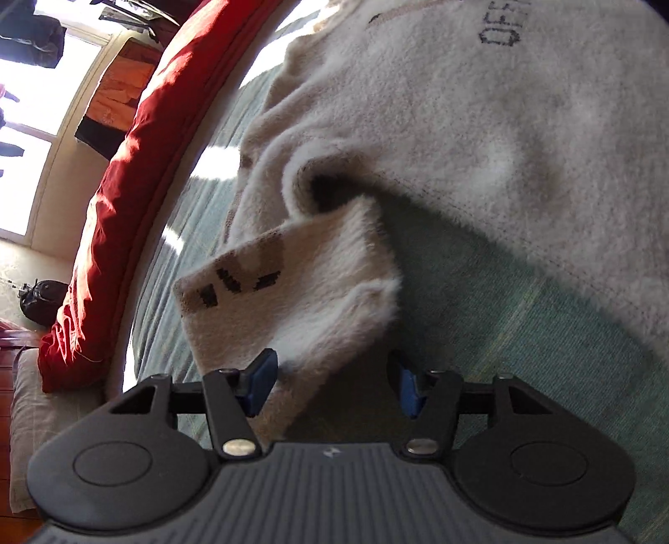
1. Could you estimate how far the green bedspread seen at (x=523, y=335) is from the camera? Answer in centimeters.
The green bedspread seen at (x=523, y=335) lies at roughly 11.8 cm from the camera.
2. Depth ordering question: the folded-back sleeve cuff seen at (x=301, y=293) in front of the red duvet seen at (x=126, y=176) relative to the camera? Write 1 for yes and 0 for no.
1
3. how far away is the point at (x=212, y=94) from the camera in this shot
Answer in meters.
The point at (x=212, y=94) sits 0.527 m from the camera.
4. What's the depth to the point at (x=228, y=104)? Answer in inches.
From the lens, the point at (x=228, y=104) is about 18.5 in away.
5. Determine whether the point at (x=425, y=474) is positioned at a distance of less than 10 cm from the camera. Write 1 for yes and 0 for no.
1
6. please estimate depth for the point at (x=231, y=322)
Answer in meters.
Along the camera's viewing axis, the point at (x=231, y=322) is 0.195 m out.
